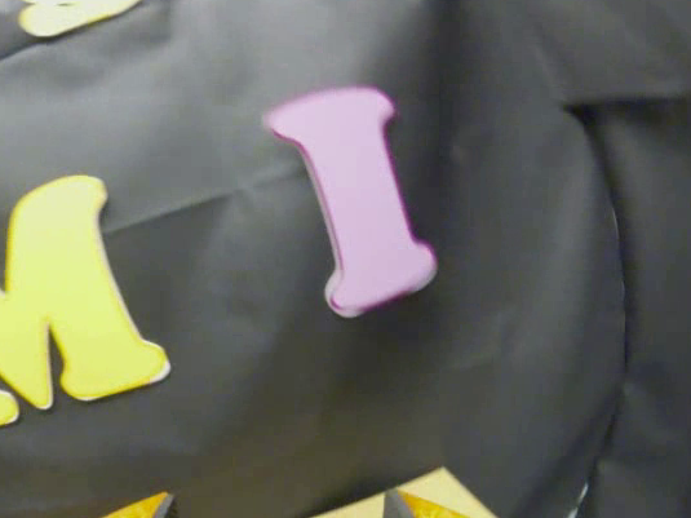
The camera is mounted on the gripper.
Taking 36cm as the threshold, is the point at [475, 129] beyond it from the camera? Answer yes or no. Yes
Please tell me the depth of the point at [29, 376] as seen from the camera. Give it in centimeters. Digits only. 45.0
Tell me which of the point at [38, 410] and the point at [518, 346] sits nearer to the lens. point at [38, 410]
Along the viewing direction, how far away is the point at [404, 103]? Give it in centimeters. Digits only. 59.5
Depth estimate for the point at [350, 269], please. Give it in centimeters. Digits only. 56.0
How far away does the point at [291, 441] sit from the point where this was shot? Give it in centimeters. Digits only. 54.9
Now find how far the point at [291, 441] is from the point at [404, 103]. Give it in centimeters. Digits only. 60.1
